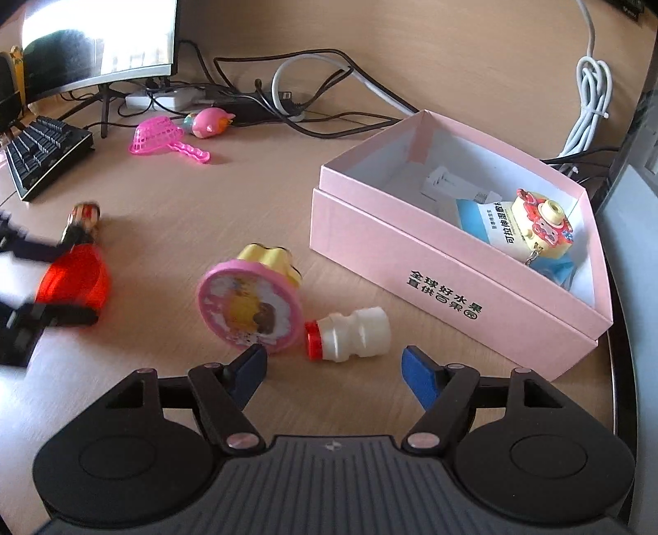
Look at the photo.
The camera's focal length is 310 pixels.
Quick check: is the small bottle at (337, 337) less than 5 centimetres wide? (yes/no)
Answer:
Yes
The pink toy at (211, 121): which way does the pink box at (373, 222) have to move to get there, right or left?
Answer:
left
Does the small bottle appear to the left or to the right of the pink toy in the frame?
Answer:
right
